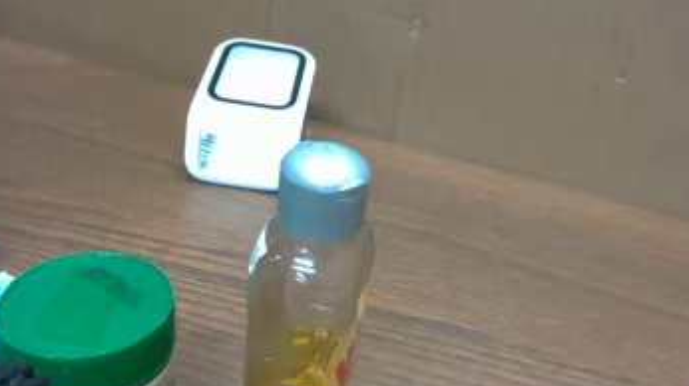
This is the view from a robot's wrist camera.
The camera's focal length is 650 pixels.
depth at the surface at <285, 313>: 8.9in.
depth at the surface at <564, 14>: 21.7in.
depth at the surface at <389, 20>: 24.1in.
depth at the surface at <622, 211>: 22.9in.
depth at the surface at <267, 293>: 9.0in.
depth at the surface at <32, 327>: 9.7in.
